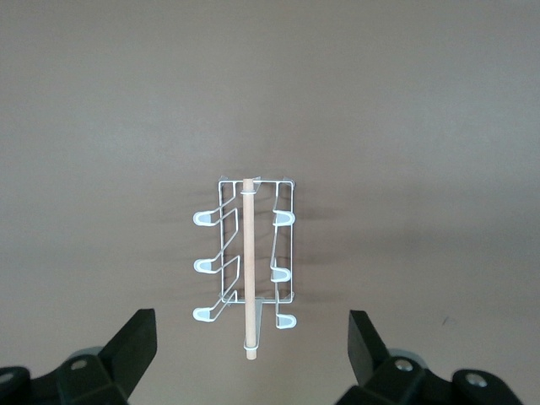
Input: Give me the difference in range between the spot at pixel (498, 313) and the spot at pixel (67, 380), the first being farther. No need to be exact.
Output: 518mm
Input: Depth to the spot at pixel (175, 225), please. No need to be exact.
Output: 601mm
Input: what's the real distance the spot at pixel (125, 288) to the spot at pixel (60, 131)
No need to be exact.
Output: 310mm
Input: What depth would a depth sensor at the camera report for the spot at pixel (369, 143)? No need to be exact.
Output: 574mm
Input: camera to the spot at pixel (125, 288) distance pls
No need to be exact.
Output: 619mm
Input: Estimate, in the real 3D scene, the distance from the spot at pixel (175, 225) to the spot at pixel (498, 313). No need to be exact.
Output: 631mm
